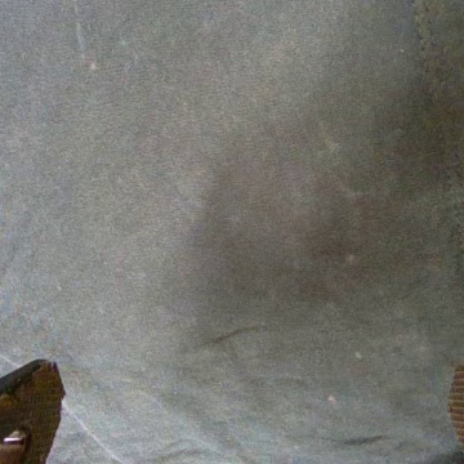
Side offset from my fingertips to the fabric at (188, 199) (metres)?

Left 0.025 m

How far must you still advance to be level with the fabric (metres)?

0.073 m

